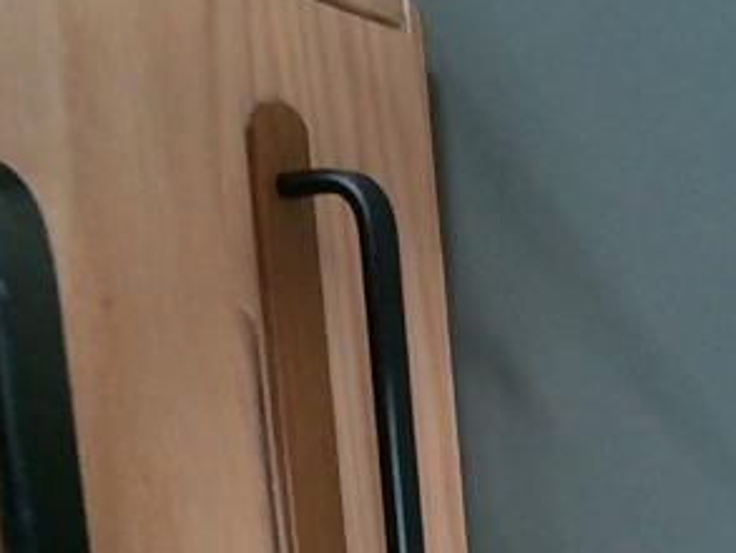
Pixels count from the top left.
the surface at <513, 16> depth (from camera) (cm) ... 39
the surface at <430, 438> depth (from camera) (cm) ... 38
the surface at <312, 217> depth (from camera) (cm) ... 31
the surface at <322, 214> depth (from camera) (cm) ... 31
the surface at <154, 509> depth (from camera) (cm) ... 22
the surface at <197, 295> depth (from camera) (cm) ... 25
